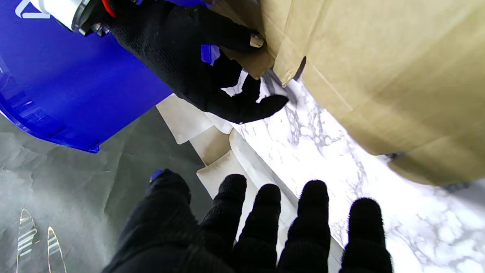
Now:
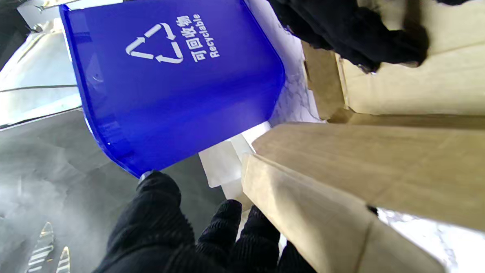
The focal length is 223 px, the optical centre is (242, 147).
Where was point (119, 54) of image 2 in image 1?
[9, 20]
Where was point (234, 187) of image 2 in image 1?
[202, 139]
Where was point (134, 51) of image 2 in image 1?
[25, 12]
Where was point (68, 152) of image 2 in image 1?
[19, 136]
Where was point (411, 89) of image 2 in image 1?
[305, 17]
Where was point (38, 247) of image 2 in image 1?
[22, 233]
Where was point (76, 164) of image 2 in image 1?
[32, 147]
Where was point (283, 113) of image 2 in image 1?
hidden
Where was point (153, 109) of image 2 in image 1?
[67, 79]
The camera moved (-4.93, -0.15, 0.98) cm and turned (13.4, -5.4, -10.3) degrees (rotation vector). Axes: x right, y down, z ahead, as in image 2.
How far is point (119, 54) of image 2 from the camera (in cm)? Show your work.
Match in image 1: (9, 20)
Lens distortion: too large to triangulate
Estimated depth ≈ 27.1 cm
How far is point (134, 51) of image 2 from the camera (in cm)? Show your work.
Match in image 1: (25, 12)
Lens distortion: too large to triangulate
Estimated depth ≈ 27.6 cm
